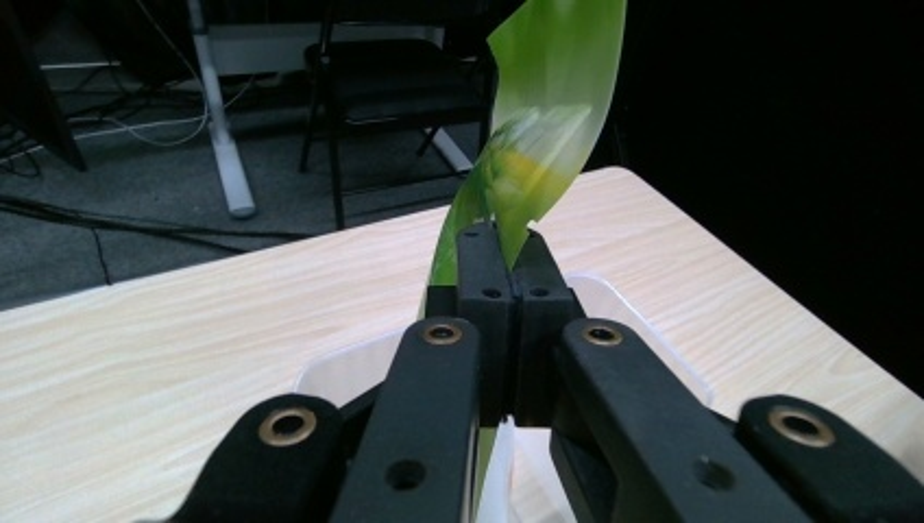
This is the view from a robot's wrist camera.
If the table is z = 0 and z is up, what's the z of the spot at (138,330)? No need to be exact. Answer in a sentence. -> Its height is 0 centimetres.
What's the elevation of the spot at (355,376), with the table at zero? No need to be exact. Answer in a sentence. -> Its height is 7 centimetres.
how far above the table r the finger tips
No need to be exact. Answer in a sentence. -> I'd estimate 26 centimetres.
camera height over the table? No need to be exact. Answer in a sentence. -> The camera is at 34 centimetres.
